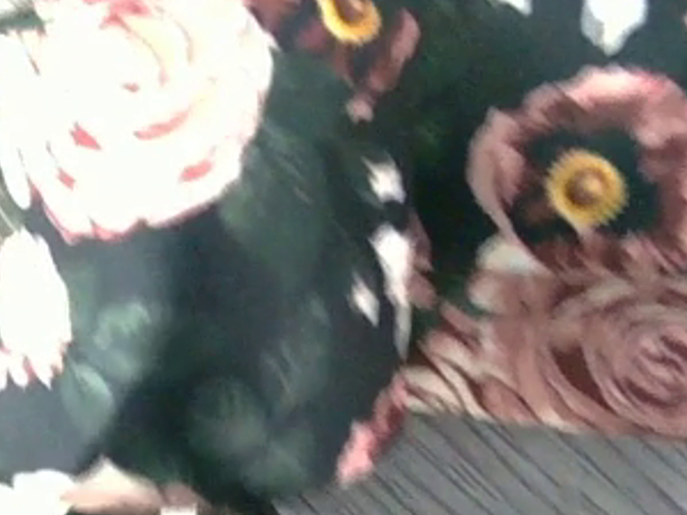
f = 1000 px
Question: What's the distance from my viewpoint to the spot at pixel (x=646, y=240)? I need it in mm. Use a full sentence.
Answer: From the lens, the spot at pixel (x=646, y=240) is about 100 mm away.

Question: I want to know how far the spot at pixel (x=327, y=277) is from the camera. I need it in mm. Use a full sentence.
Answer: Measured from the camera, the spot at pixel (x=327, y=277) is 86 mm away.

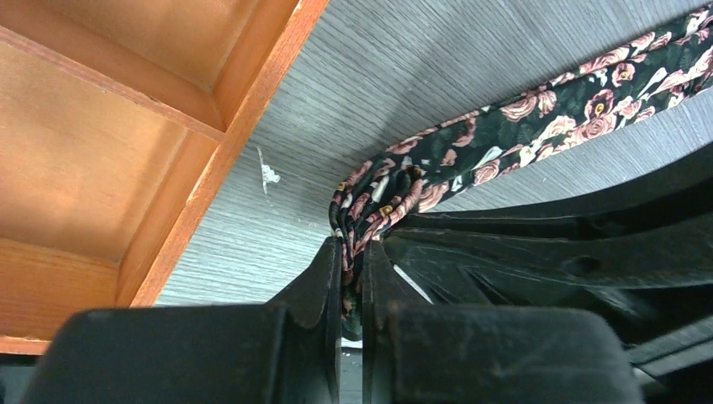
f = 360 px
Question: What's the distance from my viewpoint to the spot at pixel (x=694, y=233)? I need it in mm. Use a full sentence.
Answer: From the lens, the spot at pixel (x=694, y=233) is about 91 mm away.

Question: I want to know how far the spot at pixel (x=394, y=280) is from the camera. I need it in mm. Use a full sentence.
Answer: Measured from the camera, the spot at pixel (x=394, y=280) is 97 mm away.

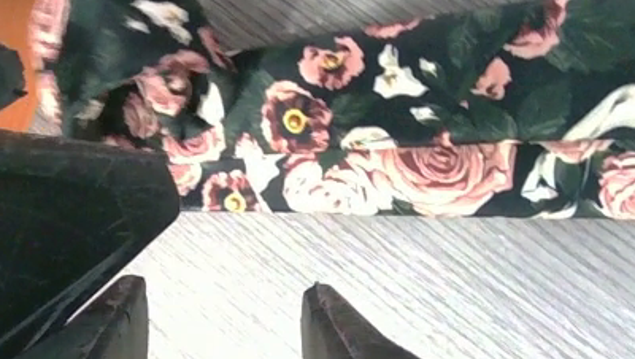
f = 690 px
Question: What's the distance from my viewpoint to the spot at pixel (x=559, y=89)? I need it in mm. Use a full sentence.
Answer: From the lens, the spot at pixel (x=559, y=89) is about 162 mm away.

Question: I want to know how far the spot at pixel (x=427, y=353) is from the camera. I need it in mm. Use a full sentence.
Answer: Measured from the camera, the spot at pixel (x=427, y=353) is 213 mm away.

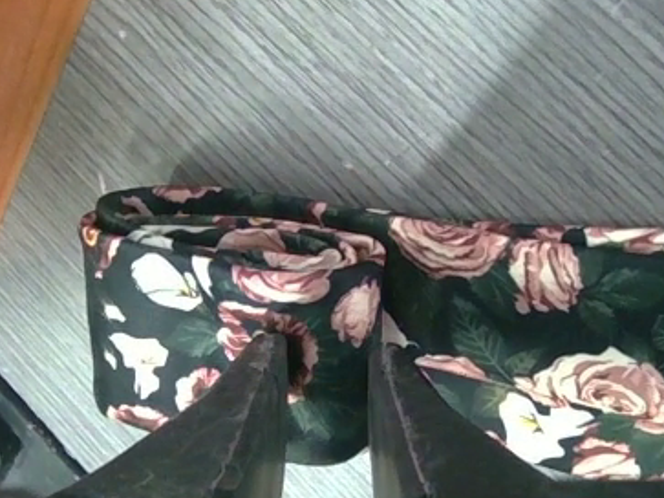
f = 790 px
Question: What's the distance from my viewpoint to the spot at pixel (x=436, y=332)? I need it in mm. Use a full sentence.
Answer: From the lens, the spot at pixel (x=436, y=332) is about 154 mm away.

Question: I want to know how far the spot at pixel (x=503, y=348) is from the camera. I need it in mm. Use a full sentence.
Answer: Measured from the camera, the spot at pixel (x=503, y=348) is 146 mm away.

